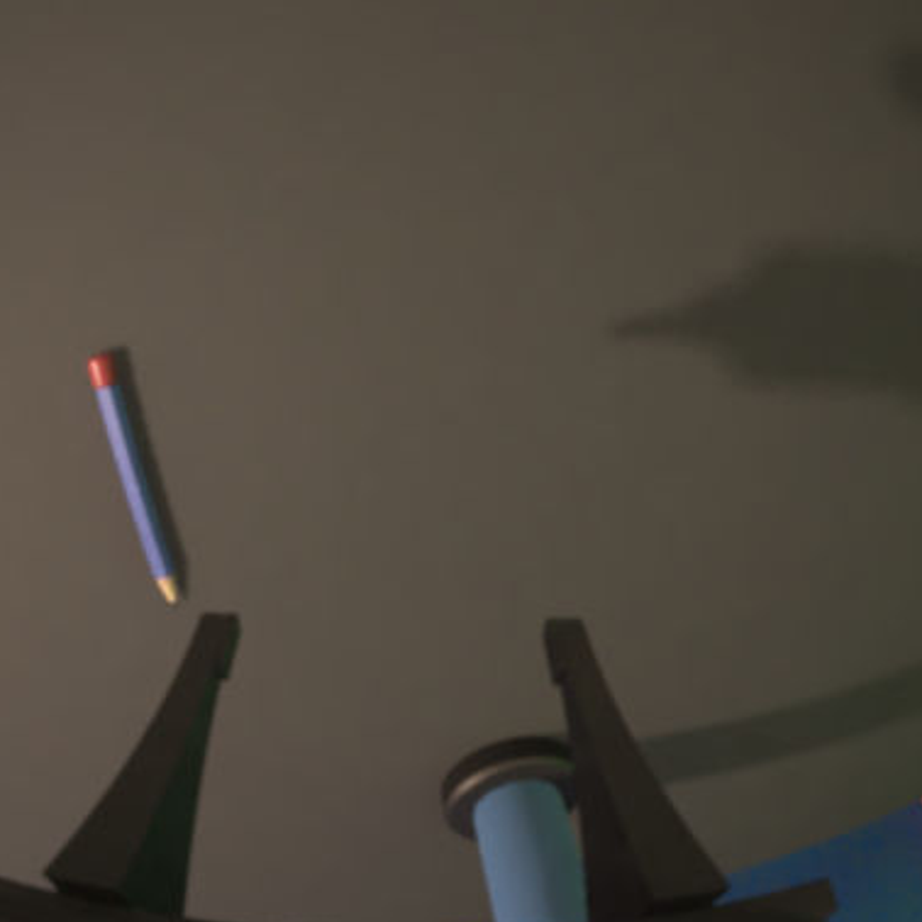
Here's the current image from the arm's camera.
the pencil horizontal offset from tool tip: 4.2 inches to the left.
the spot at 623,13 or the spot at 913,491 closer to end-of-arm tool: The spot at 623,13.
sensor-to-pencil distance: 9.8 inches.
